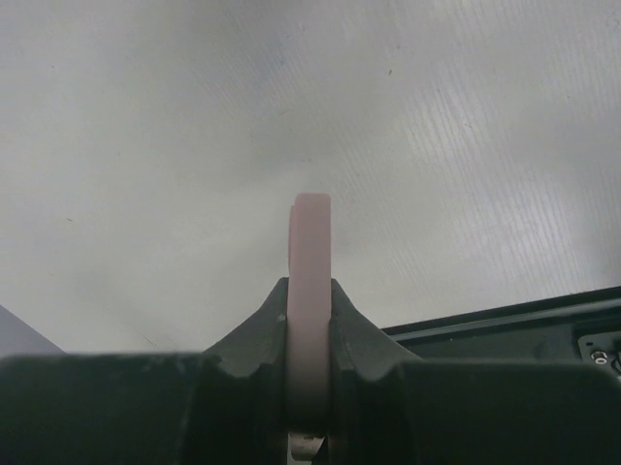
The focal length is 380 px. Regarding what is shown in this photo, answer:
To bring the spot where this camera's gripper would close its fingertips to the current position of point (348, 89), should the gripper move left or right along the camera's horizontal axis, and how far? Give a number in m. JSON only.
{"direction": "right", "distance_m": 0.029}

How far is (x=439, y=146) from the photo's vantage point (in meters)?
0.290

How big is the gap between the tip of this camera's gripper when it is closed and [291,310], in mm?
48

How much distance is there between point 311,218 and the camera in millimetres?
119

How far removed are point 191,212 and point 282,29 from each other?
20.0cm

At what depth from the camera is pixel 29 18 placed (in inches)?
11.40

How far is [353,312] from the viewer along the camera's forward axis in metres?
0.102

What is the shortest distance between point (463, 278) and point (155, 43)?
335mm

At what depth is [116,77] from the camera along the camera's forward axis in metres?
0.306

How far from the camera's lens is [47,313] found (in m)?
0.585

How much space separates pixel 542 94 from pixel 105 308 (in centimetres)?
57.0

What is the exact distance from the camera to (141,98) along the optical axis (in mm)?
314

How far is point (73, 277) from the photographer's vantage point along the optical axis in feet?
1.652

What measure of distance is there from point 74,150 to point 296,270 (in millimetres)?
352

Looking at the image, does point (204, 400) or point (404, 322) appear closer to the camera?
point (204, 400)

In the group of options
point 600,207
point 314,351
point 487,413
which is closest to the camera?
point 487,413

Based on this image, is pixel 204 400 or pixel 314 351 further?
pixel 314 351

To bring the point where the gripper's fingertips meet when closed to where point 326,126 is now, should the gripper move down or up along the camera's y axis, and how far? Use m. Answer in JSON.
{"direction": "up", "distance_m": 0.105}

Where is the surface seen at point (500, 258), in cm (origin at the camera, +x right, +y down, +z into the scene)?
(17.3, 1.9, 34.4)

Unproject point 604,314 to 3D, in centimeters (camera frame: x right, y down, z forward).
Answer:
(27.6, 7.2, 35.2)

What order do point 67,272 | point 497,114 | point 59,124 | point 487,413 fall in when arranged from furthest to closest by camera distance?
point 67,272
point 59,124
point 497,114
point 487,413

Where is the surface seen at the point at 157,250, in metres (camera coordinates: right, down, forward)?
(-0.176, 0.015, 0.433)

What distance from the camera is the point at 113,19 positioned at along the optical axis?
0.910 feet

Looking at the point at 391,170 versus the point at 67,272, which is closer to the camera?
the point at 391,170

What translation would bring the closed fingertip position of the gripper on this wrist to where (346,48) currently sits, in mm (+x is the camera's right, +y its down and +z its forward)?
(26, -148, 110)

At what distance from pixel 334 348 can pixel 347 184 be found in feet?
0.847

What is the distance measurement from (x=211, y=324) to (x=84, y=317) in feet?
0.708
